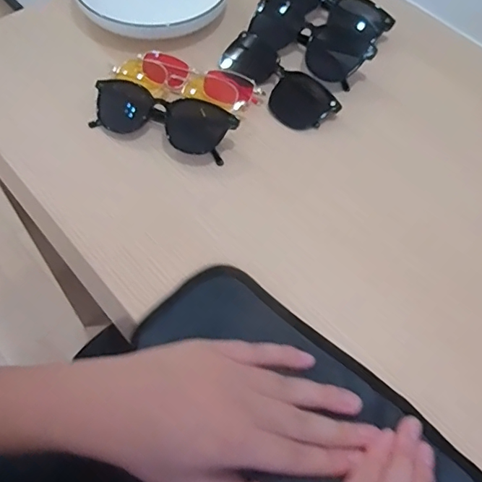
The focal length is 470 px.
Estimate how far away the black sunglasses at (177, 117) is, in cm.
44.7
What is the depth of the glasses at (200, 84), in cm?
48.2
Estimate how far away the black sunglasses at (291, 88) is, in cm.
47.8
